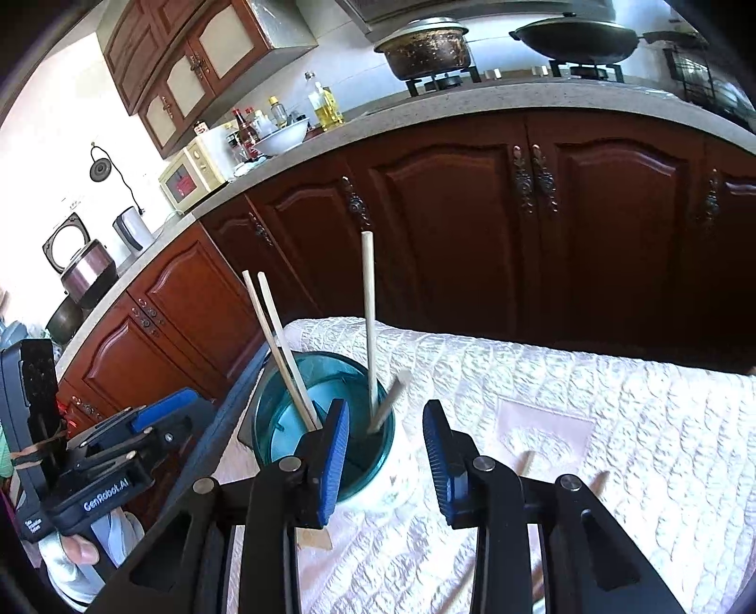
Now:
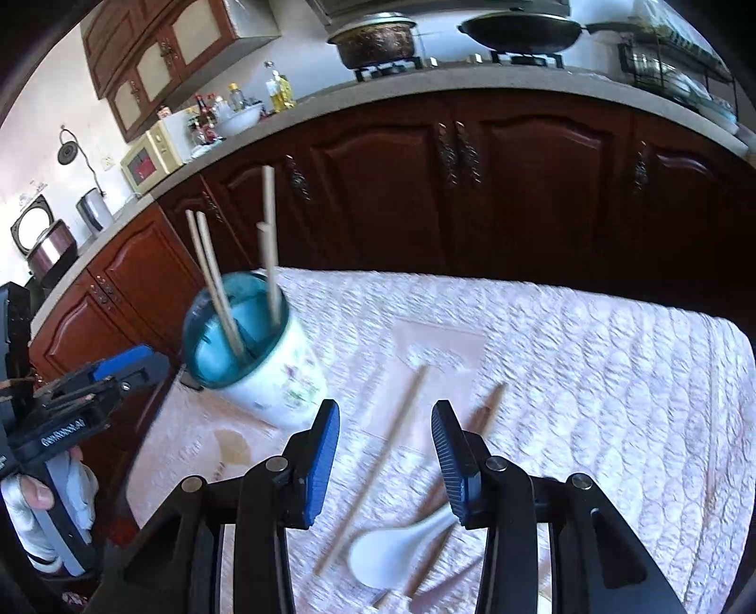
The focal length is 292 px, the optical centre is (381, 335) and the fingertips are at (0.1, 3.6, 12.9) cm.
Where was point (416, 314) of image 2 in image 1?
[523, 395]
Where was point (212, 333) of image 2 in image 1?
[285, 417]
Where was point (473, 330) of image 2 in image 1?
[582, 416]
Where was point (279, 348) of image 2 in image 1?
[386, 461]
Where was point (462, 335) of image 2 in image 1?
[570, 421]
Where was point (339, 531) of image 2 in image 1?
out of view
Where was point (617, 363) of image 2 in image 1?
[706, 445]
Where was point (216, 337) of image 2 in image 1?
[289, 420]
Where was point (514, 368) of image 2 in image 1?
[617, 456]
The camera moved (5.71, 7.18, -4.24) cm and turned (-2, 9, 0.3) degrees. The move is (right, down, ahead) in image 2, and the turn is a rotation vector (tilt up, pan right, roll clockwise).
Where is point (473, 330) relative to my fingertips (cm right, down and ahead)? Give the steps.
In image 1: (582, 416)
Lens distortion: too large to triangulate
Depth by eye ~ 28.8 cm
Right of the camera ~ 9.4 cm
Down from the camera ~ -0.5 cm
From the fingertips = (right, down, depth) - fingertips = (9.4, -0.5, 28.8) - (0.1, 3.6, 12.9) = (9.3, -4.1, 15.9) cm
If I closed now, would that point be between the fingertips? no
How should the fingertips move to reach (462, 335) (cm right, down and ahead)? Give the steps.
In image 1: (570, 421)
Lens distortion: too large to triangulate
Depth by eye ~ 29.3 cm
Right of the camera ~ 8.4 cm
Down from the camera ~ 0.0 cm
From the fingertips = (right, down, depth) - fingertips = (8.4, 0.0, 29.3) - (0.1, 3.6, 12.9) = (8.3, -3.6, 16.4) cm
If I closed now, would that point be between the fingertips? no
